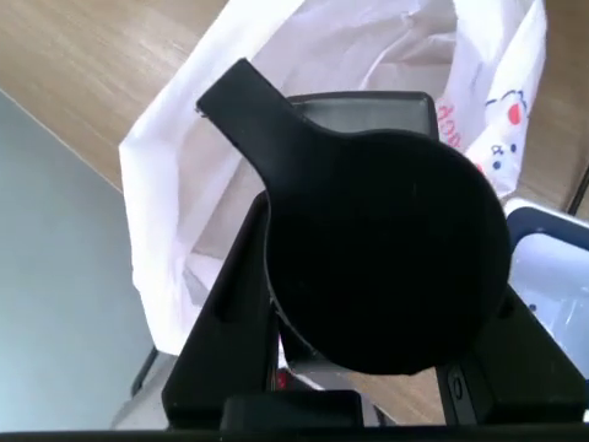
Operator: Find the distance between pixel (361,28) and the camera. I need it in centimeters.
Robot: 32.1
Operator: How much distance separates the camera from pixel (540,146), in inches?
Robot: 11.2
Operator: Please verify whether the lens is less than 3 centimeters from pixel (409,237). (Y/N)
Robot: N.
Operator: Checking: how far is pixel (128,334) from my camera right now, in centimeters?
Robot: 117.9
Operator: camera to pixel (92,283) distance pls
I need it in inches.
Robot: 48.7
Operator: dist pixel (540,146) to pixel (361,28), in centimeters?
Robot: 16.5
